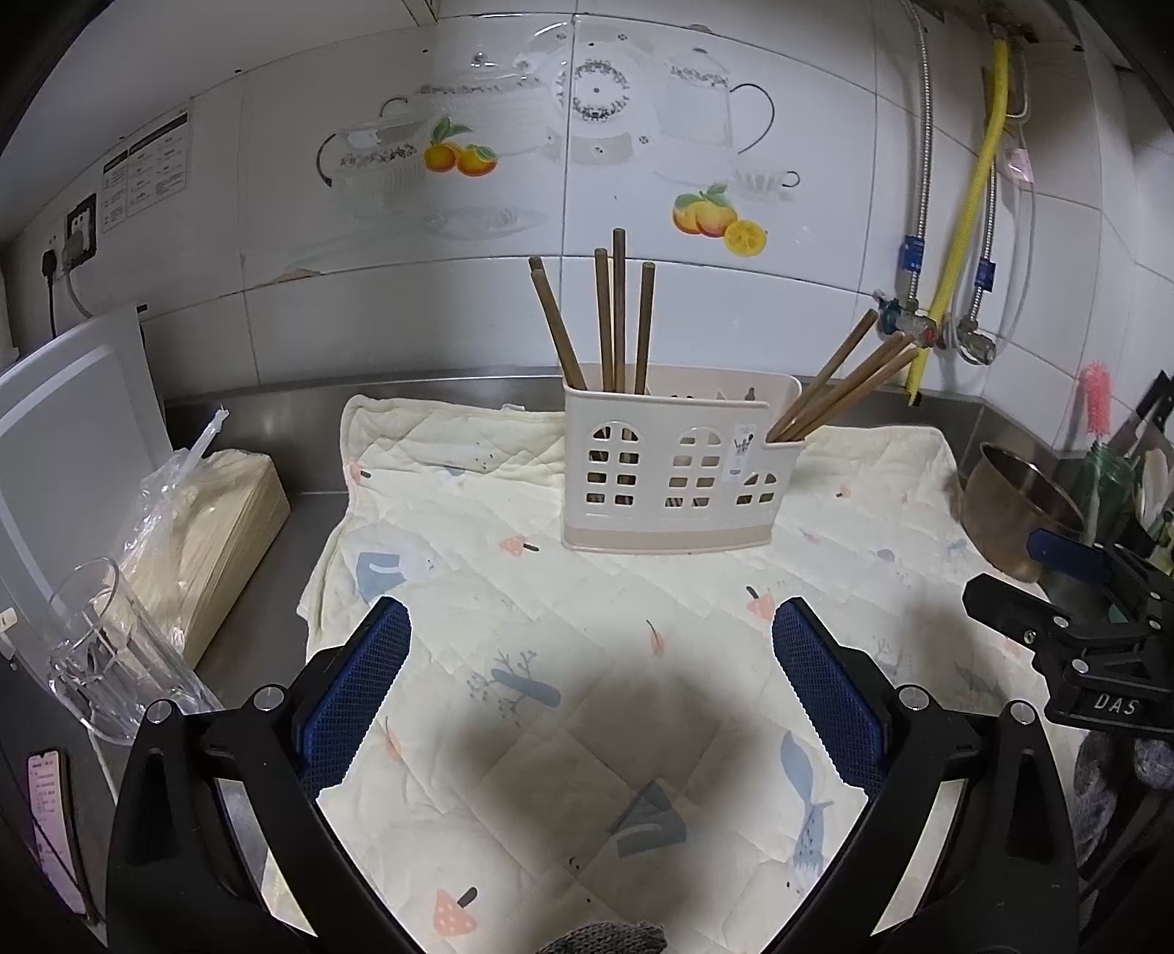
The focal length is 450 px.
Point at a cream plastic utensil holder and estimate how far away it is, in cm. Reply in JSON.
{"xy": [674, 468], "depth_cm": 33.6}
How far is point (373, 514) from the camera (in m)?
0.379
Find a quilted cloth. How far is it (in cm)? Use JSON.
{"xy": [588, 740], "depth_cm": 23.3}
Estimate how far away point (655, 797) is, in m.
0.202
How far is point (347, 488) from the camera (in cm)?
43.6
